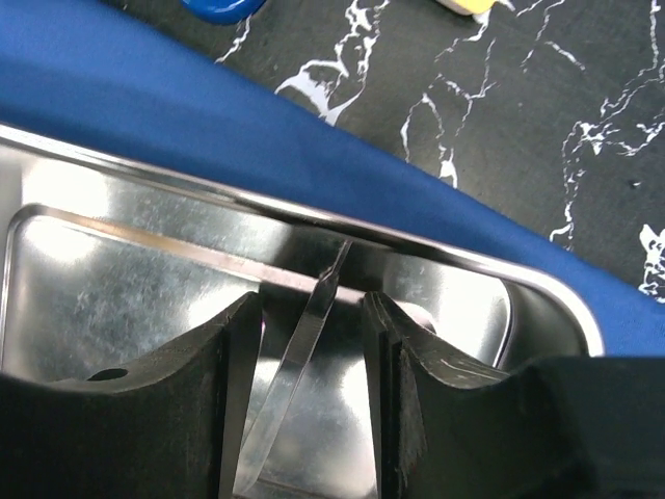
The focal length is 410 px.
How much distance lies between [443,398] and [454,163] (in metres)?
0.109

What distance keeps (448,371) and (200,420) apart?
0.159 ft

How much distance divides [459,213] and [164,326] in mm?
122

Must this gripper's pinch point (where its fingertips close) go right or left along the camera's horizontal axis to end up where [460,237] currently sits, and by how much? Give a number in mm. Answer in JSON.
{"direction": "right", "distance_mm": 53}

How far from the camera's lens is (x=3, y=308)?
16.6 centimetres

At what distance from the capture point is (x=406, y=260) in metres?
0.151

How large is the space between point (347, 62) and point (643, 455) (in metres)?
0.141

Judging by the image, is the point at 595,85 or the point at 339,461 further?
the point at 339,461

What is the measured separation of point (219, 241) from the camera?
0.507ft

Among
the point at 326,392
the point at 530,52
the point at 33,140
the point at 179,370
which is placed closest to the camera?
the point at 179,370

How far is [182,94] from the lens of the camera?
0.142 meters

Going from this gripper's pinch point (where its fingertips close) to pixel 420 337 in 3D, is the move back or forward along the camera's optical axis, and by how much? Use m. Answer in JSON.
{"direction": "back", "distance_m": 0.052}

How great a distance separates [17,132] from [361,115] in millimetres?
103

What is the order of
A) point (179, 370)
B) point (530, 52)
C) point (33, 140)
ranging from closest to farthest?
point (179, 370), point (33, 140), point (530, 52)

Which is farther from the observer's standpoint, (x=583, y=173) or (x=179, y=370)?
(x=583, y=173)

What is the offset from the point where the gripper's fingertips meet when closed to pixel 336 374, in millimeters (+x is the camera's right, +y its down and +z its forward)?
(9, 31, 13)

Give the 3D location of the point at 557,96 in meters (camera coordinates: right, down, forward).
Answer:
(0.078, -0.055, 0.140)

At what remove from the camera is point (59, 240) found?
159 millimetres

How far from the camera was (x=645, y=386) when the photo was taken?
0.033 meters

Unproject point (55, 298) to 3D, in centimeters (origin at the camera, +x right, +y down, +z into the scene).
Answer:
(-11.3, 1.8, 16.4)

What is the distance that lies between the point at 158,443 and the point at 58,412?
2.2cm

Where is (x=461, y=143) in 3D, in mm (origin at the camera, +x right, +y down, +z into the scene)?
(46, -39, 146)

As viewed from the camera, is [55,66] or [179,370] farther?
[55,66]

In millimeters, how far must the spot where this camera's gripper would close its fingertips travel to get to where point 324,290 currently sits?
8

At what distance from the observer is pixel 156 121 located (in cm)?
14.4

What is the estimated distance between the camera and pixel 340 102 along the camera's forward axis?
14.6cm

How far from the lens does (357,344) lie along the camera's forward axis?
159mm
